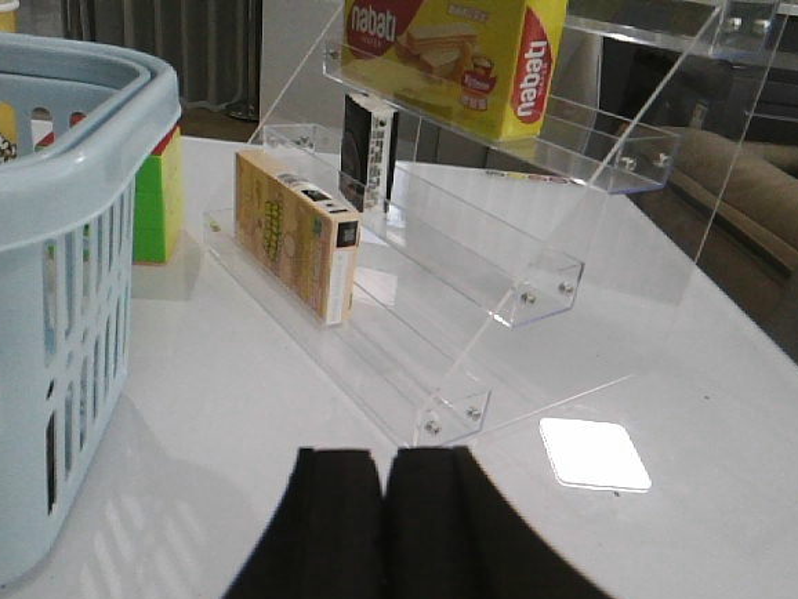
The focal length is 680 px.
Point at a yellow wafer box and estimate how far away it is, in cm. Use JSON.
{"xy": [472, 62], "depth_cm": 44.2}
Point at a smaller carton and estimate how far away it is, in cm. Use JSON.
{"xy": [300, 231], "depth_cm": 48.9}
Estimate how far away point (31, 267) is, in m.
0.213
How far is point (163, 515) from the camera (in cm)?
33.1
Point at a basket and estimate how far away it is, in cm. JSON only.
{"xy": [33, 228], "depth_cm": 18.8}
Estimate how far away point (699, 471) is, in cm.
40.6
